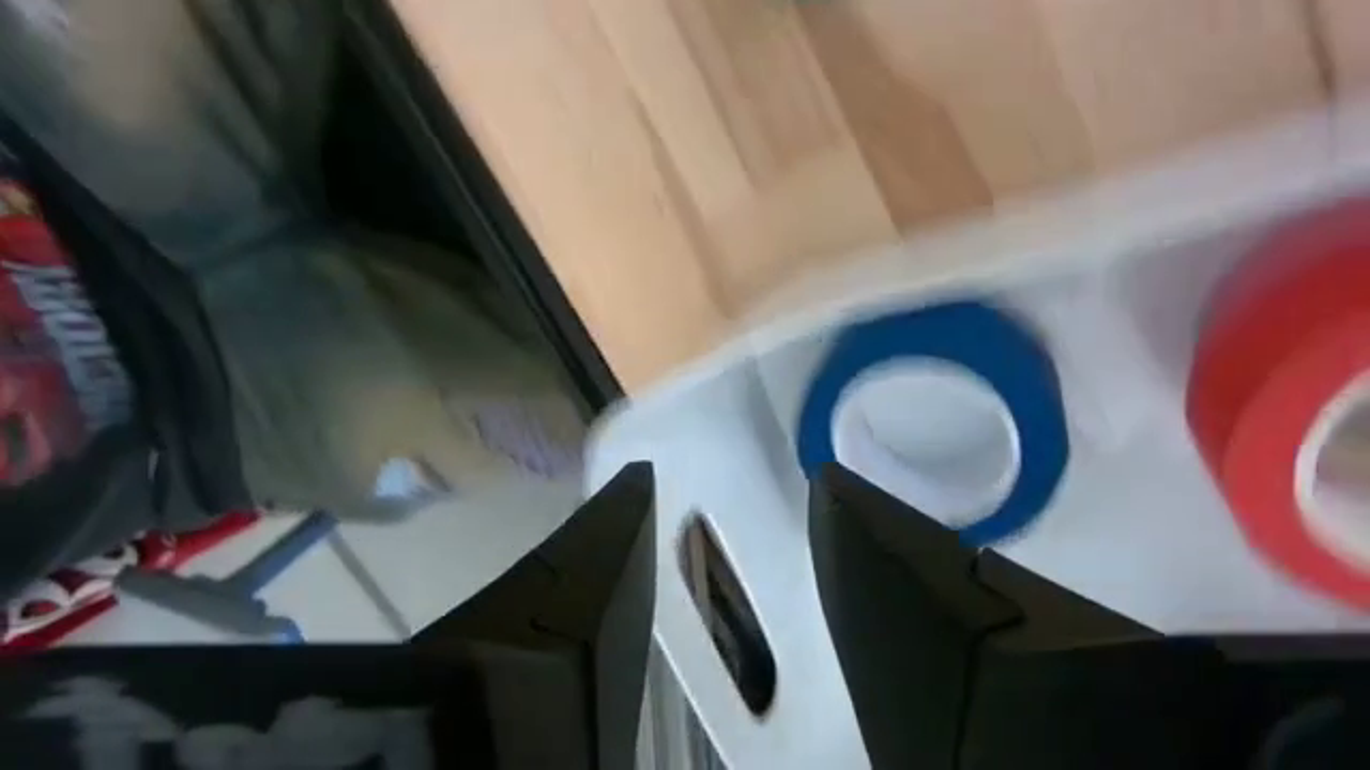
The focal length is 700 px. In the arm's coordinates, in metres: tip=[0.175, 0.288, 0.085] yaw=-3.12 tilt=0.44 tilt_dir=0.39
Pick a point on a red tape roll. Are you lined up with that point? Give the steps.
Red tape roll: pixel (1296, 418)
Spot straight below the gripper: (865, 292)
Offset right in the image ≈ 0.077 m
Offset up in the image ≈ 0.010 m (as if seen from straight overhead; perspective puts the point's pixel below the landing spot)
Image right, in the arm's axes = (cos(yaw), sin(yaw)) = (cos(-3.12), sin(-3.12)) = (-1.000, -0.022)
Image up, in the arm's axes = (-sin(yaw), cos(yaw)) = (0.022, -1.000)
Move = offset right × image right + offset up × image up = 0.077 × (-1.000, -0.022) + 0.010 × (0.022, -1.000) = (-0.077, -0.012) m
New position = tip + move = (0.175, 0.288) + (-0.077, -0.012) = (0.098, 0.276) m
Length of the move = √((-0.077)² + (-0.012)²) = 0.078 m
Lined up (within 0.02 m)? 0.078 ≥ 0.02, so no
